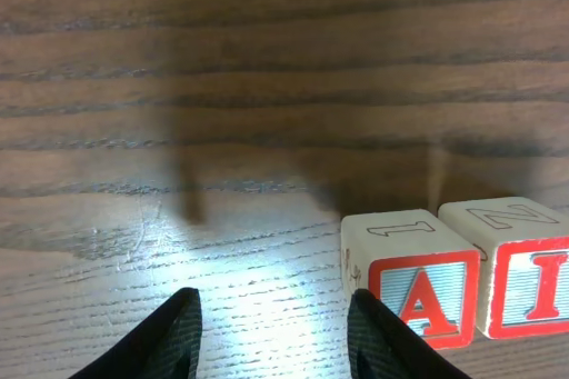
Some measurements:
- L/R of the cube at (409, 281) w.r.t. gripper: right
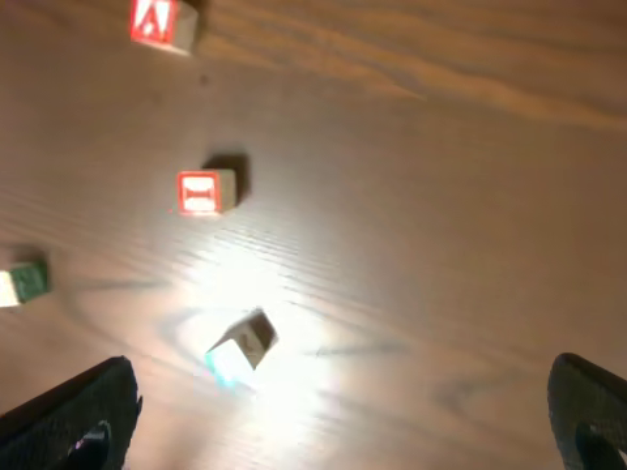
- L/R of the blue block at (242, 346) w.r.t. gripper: left
